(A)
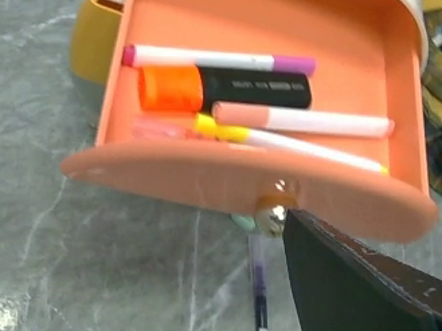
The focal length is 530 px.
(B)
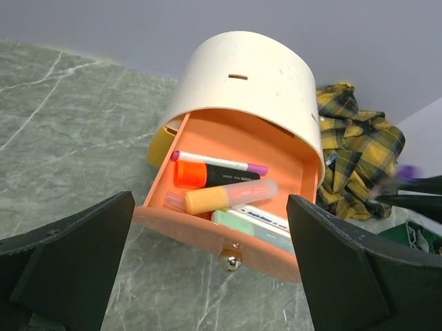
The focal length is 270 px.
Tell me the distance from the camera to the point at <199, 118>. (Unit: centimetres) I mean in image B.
33.4 centimetres

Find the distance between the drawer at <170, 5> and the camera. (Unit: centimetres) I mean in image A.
32.1 centimetres

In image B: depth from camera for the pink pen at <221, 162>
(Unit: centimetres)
31.0 centimetres

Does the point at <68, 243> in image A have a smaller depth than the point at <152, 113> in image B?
Yes

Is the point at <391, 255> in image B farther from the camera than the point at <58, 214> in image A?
No

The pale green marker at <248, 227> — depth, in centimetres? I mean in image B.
28.1 centimetres

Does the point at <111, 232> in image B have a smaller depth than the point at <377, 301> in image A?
No

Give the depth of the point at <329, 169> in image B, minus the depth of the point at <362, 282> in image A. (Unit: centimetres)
56.5 centimetres

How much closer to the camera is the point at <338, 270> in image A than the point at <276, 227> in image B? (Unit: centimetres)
20.7 centimetres

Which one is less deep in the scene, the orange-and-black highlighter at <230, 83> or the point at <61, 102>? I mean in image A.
The orange-and-black highlighter at <230, 83>

